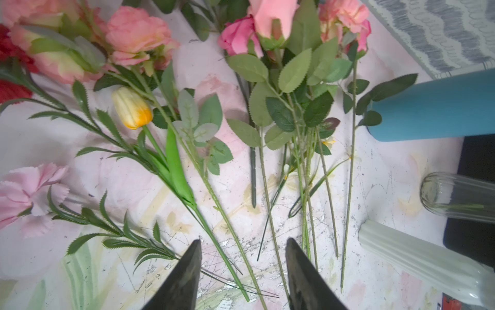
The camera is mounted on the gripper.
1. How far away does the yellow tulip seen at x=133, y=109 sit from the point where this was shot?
18.7 cm
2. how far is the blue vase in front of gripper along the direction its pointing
19.1 cm
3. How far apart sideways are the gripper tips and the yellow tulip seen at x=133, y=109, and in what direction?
11.9 cm to the left
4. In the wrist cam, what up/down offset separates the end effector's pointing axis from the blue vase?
2.5 cm up
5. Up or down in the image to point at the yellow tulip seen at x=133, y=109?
Up
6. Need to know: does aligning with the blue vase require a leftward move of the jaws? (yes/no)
No
